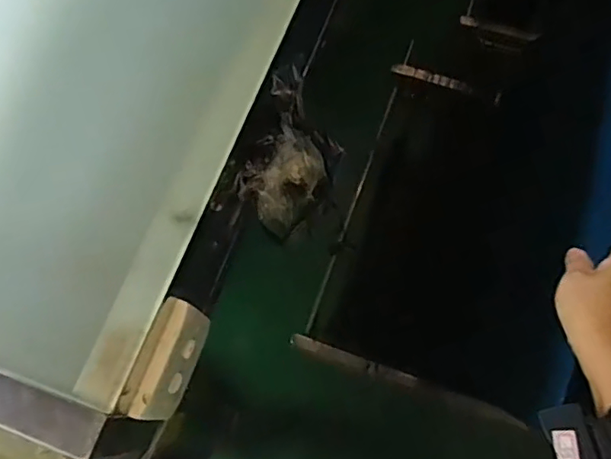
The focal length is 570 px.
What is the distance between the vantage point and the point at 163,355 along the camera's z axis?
0.41 m

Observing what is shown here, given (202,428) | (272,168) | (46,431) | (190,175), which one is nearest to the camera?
(46,431)

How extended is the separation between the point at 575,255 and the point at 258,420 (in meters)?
0.66

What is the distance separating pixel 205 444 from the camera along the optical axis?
945mm

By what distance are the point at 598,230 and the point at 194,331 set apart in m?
0.37

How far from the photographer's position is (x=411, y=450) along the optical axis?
3.413 feet

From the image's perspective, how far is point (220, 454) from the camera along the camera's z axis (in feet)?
3.15

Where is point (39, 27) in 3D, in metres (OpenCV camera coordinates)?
(-0.270, -0.204, 0.582)

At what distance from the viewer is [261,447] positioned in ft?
3.29

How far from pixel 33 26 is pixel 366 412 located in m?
0.81

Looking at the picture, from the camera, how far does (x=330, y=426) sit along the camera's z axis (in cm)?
104.1

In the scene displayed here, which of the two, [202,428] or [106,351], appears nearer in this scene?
[106,351]

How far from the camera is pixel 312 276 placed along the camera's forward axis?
1.05m

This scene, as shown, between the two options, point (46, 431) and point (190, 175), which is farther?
point (190, 175)

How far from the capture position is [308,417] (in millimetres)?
1037

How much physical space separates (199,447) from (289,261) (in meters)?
0.35

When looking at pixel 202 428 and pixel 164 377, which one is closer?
pixel 164 377

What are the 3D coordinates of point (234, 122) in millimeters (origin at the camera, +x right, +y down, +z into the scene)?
(-52, -78, 421)

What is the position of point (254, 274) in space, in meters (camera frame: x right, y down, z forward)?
(-0.090, 0.081, 1.022)

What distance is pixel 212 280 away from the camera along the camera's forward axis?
48.9cm

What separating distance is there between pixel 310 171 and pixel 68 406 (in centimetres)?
24.4

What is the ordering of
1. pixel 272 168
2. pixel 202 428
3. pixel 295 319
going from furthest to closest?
1. pixel 295 319
2. pixel 202 428
3. pixel 272 168

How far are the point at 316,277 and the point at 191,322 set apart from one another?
0.63 meters
